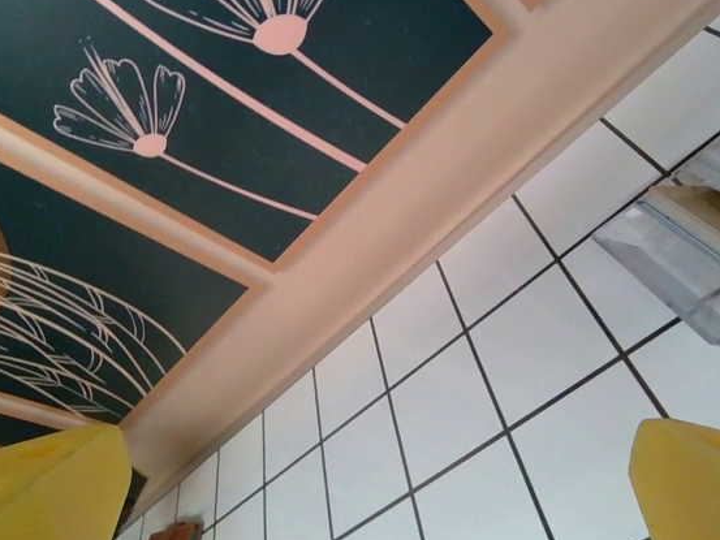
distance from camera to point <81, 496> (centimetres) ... 8.1
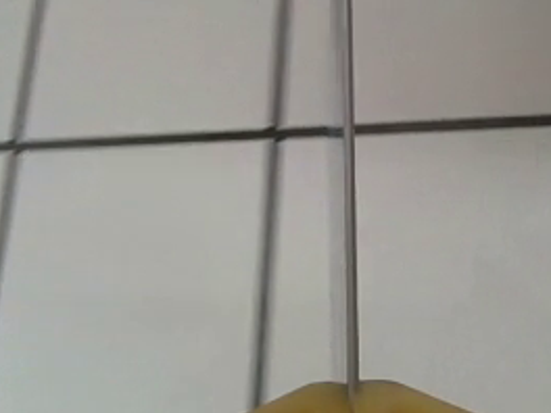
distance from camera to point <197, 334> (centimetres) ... 26.1
